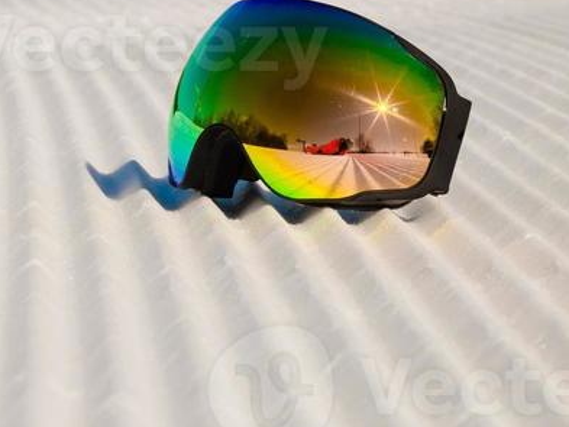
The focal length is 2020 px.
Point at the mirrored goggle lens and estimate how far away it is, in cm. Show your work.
Location: (312, 99)
Edges: (184, 70), (436, 130)
Size in pixels = √((436 − 184)² + (130 − 70)²) = 259 px
True size ≈ 15.5 cm
Distance = focal length × true size ÷ size in pixels = 2020 × 15.5 ÷ 259 = 120.9 cm
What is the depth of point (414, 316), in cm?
106.7
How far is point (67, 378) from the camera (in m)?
1.00
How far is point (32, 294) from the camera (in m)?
1.11
